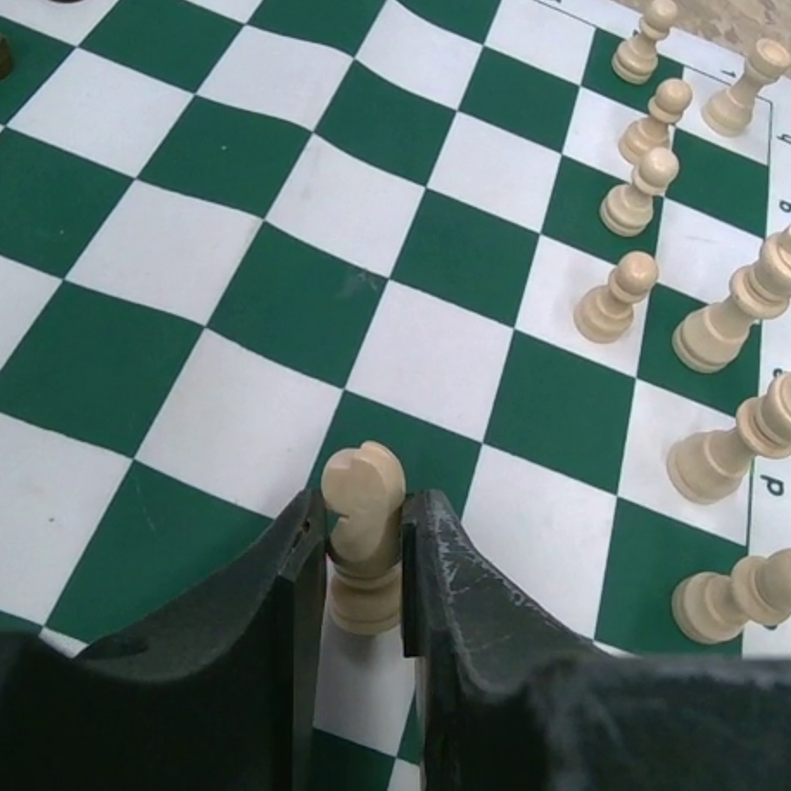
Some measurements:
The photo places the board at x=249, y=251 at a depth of 20cm.
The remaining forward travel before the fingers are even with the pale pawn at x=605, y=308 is 7cm.
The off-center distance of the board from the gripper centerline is 4cm left.
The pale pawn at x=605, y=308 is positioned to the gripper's right.
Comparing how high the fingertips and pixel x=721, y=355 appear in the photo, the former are lower.
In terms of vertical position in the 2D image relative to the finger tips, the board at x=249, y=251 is further up.
